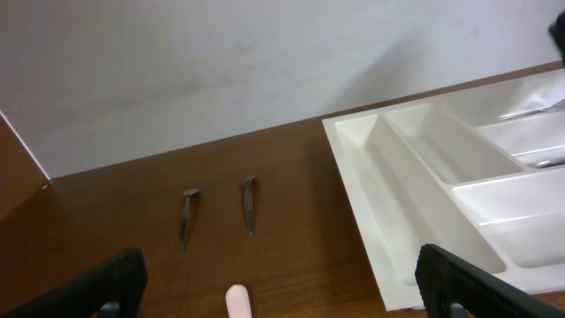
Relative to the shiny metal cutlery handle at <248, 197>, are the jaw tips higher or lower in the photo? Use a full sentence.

The jaw tips are lower in the photo.

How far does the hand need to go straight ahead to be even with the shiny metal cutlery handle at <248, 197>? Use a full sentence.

Ignoring sideways offset, the shiny metal cutlery handle at <248, 197> is ahead of the fingertips along the tool axis by 28.4 centimeters.

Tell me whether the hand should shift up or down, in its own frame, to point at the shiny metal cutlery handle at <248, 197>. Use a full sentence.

For pointing at the shiny metal cutlery handle at <248, 197>, the required vertical shift in the gripper's own frame is down.

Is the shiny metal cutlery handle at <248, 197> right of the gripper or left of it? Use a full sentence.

In this image, the shiny metal cutlery handle at <248, 197> sits on the gripper's left.

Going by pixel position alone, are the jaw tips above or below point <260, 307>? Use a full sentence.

The jaw tips appear above point <260, 307> in the image.

